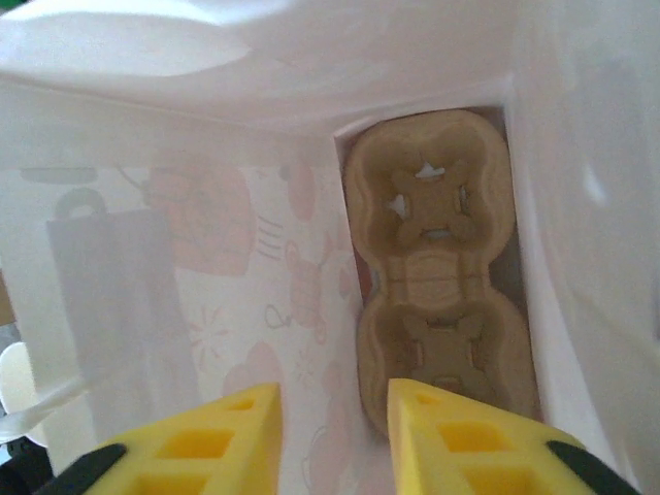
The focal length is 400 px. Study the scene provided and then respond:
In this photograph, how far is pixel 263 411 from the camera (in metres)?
0.08

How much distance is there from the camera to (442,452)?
2.40 inches

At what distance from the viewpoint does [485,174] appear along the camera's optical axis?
0.813 feet

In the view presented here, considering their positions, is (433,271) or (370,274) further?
(370,274)

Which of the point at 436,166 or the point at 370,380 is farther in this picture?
the point at 436,166

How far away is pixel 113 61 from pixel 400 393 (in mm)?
93

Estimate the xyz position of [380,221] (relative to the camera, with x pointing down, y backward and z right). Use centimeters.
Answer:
(-1.8, -27.8, 3.3)

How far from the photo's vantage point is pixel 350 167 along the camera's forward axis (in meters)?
0.27

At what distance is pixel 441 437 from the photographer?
67mm

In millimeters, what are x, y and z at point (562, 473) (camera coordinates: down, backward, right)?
(31, -55, 32)

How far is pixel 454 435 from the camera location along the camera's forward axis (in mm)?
71

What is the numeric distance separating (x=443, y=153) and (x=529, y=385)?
155 millimetres

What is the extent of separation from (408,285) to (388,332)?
0.04 meters

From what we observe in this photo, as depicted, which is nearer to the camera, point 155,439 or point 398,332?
point 155,439

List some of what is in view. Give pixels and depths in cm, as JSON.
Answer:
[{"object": "two-cup carrier", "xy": [438, 299], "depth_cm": 25.0}]

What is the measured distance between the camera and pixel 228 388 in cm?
13.9

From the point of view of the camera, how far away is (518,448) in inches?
2.44

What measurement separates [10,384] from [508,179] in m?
0.39
